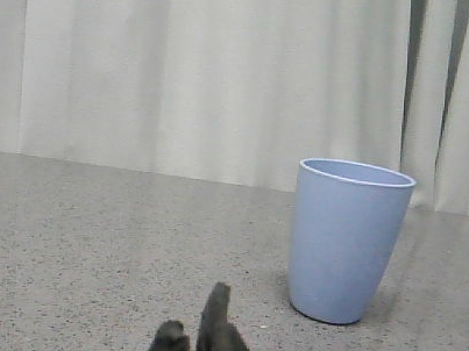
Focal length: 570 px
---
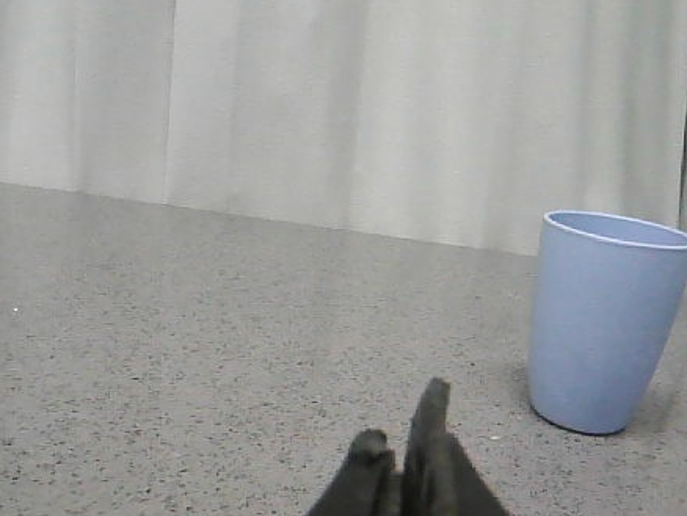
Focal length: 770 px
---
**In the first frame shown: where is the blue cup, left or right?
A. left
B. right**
B.

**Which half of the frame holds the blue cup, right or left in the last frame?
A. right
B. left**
A.

